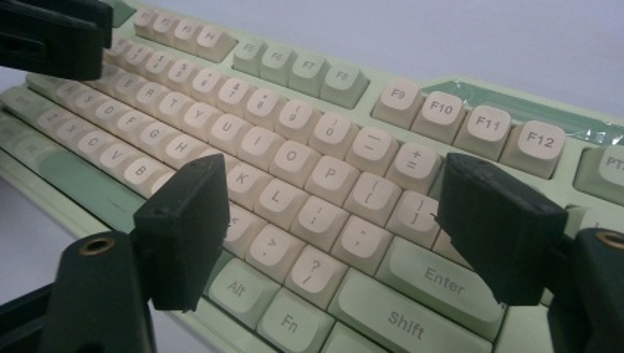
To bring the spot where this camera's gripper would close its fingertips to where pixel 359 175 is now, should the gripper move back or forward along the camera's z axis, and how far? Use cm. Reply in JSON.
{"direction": "forward", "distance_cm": 1.8}

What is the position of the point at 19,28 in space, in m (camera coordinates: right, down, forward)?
(-0.118, -0.060, 0.129)

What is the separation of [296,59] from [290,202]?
0.078 metres

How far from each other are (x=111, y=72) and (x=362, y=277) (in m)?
0.183

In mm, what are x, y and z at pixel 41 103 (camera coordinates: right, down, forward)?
(-156, -42, 183)

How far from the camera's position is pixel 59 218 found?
151mm

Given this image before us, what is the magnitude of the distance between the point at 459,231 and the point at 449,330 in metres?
0.039

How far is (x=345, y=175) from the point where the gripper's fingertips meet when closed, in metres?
0.020

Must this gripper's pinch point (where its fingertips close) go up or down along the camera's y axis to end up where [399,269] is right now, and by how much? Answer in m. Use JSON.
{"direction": "down", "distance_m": 0.026}

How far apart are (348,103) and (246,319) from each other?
0.332 ft

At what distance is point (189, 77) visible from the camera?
171 millimetres

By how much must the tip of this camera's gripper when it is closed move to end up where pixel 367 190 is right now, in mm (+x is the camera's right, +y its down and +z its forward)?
(13, -1, 14)

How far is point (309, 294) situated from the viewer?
0.365 ft

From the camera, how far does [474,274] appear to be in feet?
0.349

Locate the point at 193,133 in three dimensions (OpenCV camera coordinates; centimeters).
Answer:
(-5.9, -2.2, 16.0)

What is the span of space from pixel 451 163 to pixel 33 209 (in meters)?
0.219

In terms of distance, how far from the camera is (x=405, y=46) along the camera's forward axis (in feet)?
0.696

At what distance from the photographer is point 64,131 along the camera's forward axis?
0.552ft

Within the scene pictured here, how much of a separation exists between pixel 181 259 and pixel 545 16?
259 millimetres

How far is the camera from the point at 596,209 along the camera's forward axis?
10.7 centimetres

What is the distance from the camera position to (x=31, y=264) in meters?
0.163

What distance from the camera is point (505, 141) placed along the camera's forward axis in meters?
0.127

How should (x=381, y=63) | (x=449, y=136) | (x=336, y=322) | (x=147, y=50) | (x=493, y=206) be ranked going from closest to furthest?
1. (x=493, y=206)
2. (x=336, y=322)
3. (x=449, y=136)
4. (x=147, y=50)
5. (x=381, y=63)

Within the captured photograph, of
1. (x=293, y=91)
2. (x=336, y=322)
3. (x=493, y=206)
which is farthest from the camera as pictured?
(x=293, y=91)

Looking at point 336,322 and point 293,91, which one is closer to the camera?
point 336,322

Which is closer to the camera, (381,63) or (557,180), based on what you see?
(557,180)

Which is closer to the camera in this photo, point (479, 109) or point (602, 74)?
point (479, 109)
